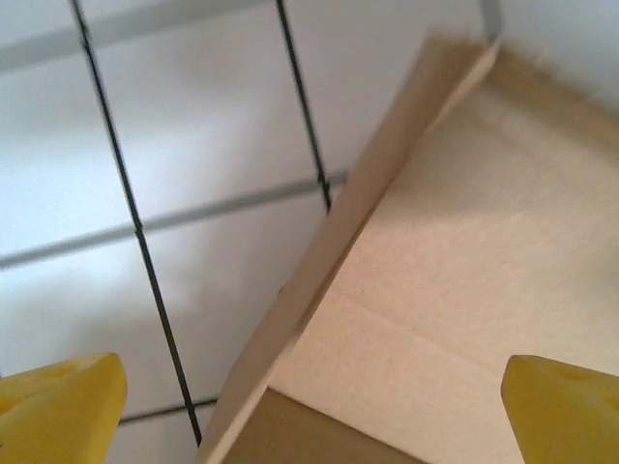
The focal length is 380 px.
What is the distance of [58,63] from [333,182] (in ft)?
0.500

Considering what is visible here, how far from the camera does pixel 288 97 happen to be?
7.54 inches

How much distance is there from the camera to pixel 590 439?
67mm

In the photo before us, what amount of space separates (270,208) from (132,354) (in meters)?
0.110

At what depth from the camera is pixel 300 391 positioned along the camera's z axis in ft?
0.656

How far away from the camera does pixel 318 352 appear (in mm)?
196

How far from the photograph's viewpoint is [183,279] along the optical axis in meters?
0.202

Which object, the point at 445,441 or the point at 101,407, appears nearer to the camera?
the point at 101,407

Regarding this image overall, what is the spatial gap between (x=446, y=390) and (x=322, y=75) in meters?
0.173

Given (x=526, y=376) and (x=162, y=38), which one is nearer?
(x=526, y=376)

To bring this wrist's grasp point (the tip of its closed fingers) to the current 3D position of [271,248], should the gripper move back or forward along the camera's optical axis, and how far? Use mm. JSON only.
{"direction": "forward", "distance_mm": 105}

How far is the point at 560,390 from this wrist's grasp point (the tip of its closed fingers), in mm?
52

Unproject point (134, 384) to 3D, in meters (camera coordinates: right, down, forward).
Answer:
(-0.095, 0.082, 0.208)

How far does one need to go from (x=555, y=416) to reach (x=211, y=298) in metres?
0.162

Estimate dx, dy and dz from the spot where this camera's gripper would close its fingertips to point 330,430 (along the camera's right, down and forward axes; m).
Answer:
(0.010, 0.069, 0.105)

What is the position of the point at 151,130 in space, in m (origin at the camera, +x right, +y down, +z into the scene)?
(-0.080, -0.053, 0.195)

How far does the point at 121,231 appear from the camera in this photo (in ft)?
0.656

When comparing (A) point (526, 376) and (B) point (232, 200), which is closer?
(A) point (526, 376)

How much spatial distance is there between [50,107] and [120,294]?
103 millimetres

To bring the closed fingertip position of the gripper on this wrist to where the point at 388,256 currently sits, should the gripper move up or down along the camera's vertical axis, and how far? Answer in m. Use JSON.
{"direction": "up", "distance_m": 0.023}

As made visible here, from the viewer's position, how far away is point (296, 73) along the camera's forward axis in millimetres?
190

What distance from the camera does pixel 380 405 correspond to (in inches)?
7.87

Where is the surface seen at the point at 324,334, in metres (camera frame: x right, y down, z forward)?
(0.009, 0.051, 0.195)

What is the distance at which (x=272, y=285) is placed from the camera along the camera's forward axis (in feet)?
0.658

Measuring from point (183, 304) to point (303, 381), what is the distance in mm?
75
